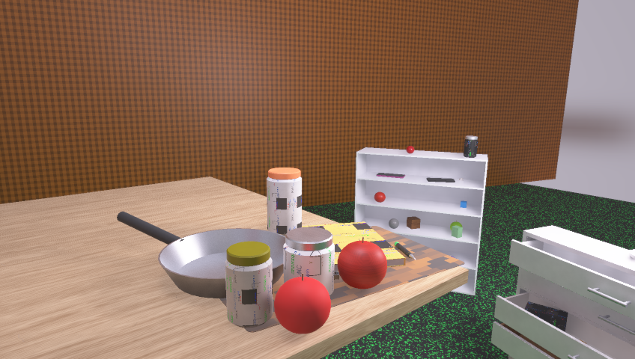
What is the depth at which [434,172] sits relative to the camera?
2364mm

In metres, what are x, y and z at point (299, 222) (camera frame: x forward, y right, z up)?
(0.973, -0.043, -0.100)

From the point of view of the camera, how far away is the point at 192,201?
1251 millimetres

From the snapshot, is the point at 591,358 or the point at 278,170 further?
the point at 591,358

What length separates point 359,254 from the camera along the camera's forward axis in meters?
0.680

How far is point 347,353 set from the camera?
5.640 ft

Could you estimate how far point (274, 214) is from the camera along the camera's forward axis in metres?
0.953

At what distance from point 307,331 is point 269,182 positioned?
44.8 centimetres

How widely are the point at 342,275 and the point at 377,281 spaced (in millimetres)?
57

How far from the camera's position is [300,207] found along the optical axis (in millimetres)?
972

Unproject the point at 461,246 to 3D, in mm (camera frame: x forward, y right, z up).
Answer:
(2390, 821, -382)

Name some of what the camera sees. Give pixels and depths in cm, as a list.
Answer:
- pan [205,255]: 83.3 cm
- jar [310,255]: 64.1 cm

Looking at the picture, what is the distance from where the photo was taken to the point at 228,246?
85.7 centimetres

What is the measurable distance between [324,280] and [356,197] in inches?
67.44

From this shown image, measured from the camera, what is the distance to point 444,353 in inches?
67.91

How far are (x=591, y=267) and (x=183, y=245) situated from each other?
135.2 cm

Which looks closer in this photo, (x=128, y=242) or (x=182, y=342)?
(x=182, y=342)
